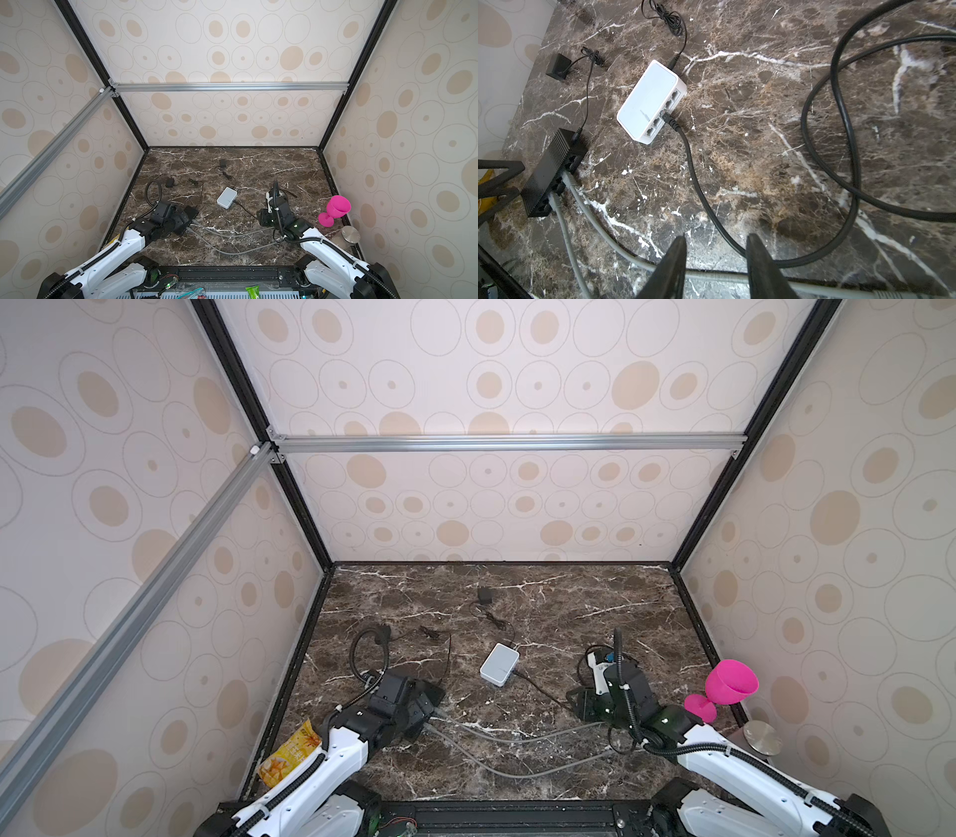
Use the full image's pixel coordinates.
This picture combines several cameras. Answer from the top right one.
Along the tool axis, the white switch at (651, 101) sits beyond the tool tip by 17.8 centimeters.
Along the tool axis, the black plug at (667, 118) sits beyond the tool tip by 15.7 centimeters.
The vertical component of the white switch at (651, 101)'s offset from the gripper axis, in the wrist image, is 3.6 centimeters up.
